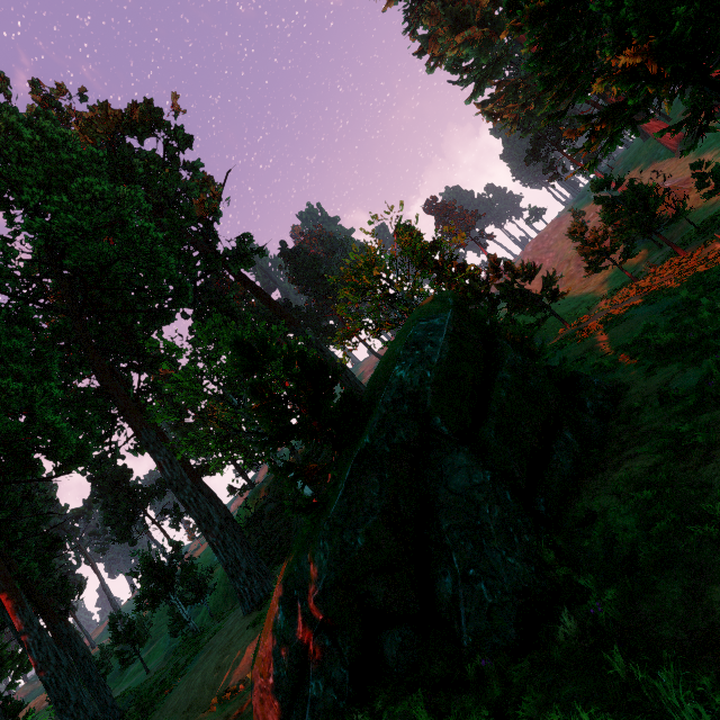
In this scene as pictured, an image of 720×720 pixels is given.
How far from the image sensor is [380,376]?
24.9ft

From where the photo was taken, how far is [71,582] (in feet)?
247

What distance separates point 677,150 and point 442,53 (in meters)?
33.8

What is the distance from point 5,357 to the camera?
53.9 ft

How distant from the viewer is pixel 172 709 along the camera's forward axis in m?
12.4

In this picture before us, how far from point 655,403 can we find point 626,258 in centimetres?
2343

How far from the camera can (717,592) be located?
3.42 m

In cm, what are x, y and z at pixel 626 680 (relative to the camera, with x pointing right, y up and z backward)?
(220, -264, -297)

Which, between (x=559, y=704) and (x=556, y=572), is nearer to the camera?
(x=559, y=704)

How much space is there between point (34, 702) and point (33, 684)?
2202cm

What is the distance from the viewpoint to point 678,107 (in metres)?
54.4

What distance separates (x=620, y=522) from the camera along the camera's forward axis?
4645 millimetres

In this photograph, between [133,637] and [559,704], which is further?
[133,637]

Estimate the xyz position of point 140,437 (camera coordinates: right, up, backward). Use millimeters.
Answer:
(-11732, -4111, -19203)

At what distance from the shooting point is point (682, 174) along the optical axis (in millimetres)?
37719

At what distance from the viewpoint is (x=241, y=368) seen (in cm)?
824

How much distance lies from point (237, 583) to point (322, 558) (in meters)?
14.2

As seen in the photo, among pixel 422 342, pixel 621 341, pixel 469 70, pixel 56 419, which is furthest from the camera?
pixel 469 70

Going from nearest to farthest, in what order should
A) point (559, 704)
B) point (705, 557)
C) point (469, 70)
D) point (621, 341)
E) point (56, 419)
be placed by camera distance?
1. point (559, 704)
2. point (705, 557)
3. point (621, 341)
4. point (56, 419)
5. point (469, 70)

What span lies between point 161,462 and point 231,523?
33.3 ft

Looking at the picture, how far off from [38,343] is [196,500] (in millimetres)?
17700

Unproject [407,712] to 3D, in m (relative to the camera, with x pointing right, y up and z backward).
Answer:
(0.56, -4.14, -4.23)

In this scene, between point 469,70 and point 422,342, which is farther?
point 469,70
